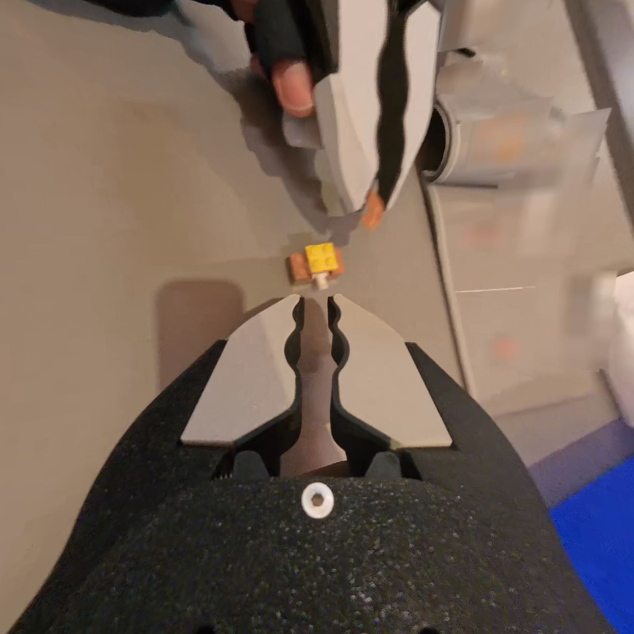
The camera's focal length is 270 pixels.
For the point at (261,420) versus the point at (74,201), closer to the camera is the point at (261,420).
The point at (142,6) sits 17.5 cm from the camera.
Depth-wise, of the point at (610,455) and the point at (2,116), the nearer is the point at (2,116).
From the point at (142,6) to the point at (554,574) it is 31.9 cm.
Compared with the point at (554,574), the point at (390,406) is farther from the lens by 2.8 cm.
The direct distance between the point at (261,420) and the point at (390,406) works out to 3.5 cm.
